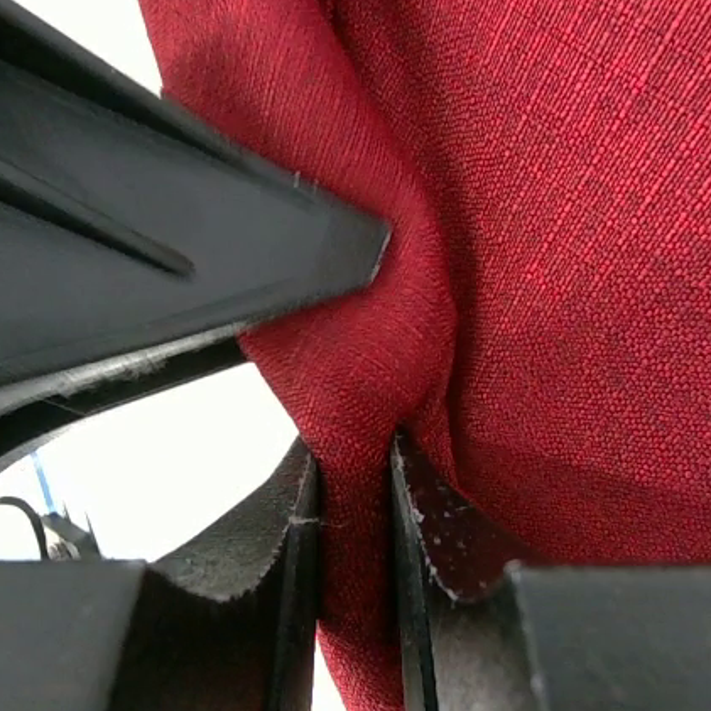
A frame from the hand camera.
Ignoring sideways offset, the napkin seen at (639, 198) is ahead of the fingertips along the tool axis by 0.2 inches.
Relative to the jaws, the side-to-side position of the napkin seen at (639, 198) is 1.8 inches right.
